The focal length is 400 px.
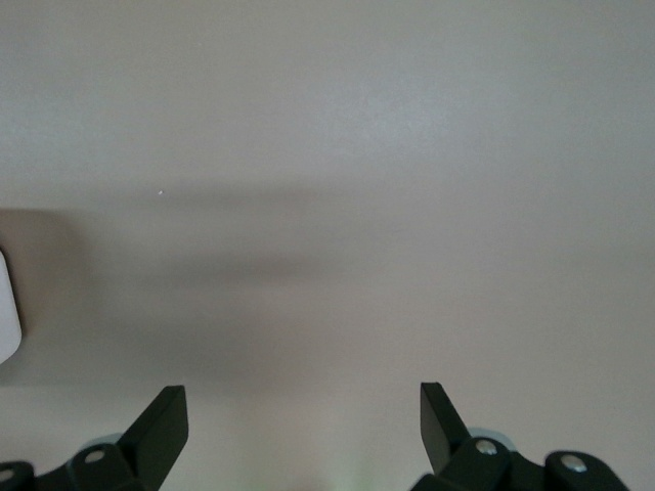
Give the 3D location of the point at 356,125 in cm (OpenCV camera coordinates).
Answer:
(3.5, -16.2, 52.4)

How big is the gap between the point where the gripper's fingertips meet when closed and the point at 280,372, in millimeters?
475

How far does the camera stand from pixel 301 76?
0.51 meters

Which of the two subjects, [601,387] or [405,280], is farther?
[601,387]

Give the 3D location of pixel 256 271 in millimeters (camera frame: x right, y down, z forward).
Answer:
(-107, 35, 574)

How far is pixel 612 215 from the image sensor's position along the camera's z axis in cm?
55.1

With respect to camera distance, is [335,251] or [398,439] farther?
[398,439]

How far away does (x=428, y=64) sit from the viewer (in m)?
0.51

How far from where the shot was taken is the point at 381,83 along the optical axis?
20.13 inches

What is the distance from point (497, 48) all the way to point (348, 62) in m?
0.19

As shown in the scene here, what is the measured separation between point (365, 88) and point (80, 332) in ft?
1.81

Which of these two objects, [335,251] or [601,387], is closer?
[335,251]

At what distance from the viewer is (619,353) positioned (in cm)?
60.2

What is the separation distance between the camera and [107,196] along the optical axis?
0.55m

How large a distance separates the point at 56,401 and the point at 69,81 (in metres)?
0.49

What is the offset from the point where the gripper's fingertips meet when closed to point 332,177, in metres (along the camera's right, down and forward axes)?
(0.014, -0.155, 0.377)

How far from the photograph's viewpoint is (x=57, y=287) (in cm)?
58.1

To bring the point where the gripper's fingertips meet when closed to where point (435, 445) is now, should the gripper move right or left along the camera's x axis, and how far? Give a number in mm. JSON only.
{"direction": "right", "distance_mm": 45}

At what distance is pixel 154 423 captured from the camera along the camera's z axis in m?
0.12

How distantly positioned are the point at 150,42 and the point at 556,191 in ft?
1.88

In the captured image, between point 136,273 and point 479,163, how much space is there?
0.51 meters

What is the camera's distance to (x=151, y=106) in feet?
1.71

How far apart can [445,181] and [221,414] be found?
49.8 centimetres

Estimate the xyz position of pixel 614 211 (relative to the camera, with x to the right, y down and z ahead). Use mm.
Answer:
(399, -50, 549)

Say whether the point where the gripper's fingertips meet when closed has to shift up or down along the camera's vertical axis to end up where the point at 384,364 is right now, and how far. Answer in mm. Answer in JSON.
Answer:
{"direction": "down", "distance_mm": 122}
